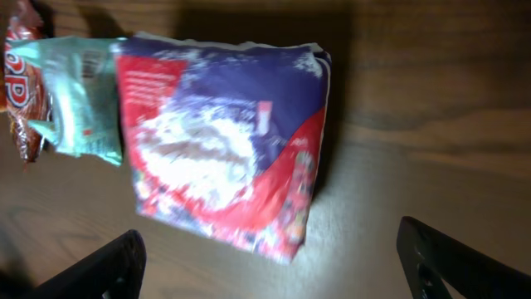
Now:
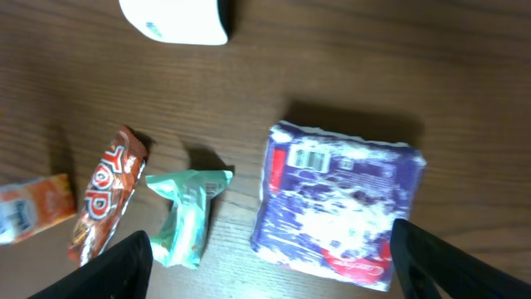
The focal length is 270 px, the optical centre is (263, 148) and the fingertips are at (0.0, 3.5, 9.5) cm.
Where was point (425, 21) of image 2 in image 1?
out of view
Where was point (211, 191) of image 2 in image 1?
[90, 60]
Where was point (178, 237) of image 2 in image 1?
[58, 117]
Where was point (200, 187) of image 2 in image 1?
[74, 53]
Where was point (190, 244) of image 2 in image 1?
[77, 128]
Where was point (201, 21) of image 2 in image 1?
out of view
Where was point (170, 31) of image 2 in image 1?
out of view
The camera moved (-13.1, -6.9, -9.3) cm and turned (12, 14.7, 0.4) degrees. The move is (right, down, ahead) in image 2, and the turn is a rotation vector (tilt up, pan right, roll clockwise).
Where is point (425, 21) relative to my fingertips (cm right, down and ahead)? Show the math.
Match in image 1: out of view, so can't triangulate
Depth by eye ≈ 25.1 cm
Right of the camera ≈ 15.3 cm
Down from the camera ≈ -12.0 cm
From the fingertips = (right, down, depth) − fingertips = (15.3, -12.0, 25.1) − (0.0, 3.5, 9.5) = (15.3, -15.5, 15.6) cm
Between the fingers? no
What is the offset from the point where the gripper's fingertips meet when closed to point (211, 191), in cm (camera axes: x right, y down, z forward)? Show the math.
Match in image 1: (90, 60)
Lens distortion: small
Without the rotation = (90, 60) rotated by (-12, -14.7, -0.4) degrees = (-17, 108)
Parallax in x = -17 − 211 = -228 px
Pixels from centre = -17 − 263 = -280 px
Depth = (focal length × move right − pixels from centre × move ahead) / parallax = (270 × (-13.1) − (-280) × (-9.3)) / (-228) = (-3537 − 2604) / (-228) = -6141 / (-228) = 26.9 cm
Right of the camera = (x − centre x) × depth / focal length = (211 − 263) × 26.9 / 270 = -5.2 cm
Down from the camera = (y − centre y) × depth / focal length = (191 − 148) × 26.9 / 270 = 4.3 cm
From the fingertips = (right, down, depth) − fingertips = (-5.2, 4.3, 26.9) − (0.0, 3.5, 9.5) = (-5.2, 0.8, 17.4) cm
Between the fingers? no
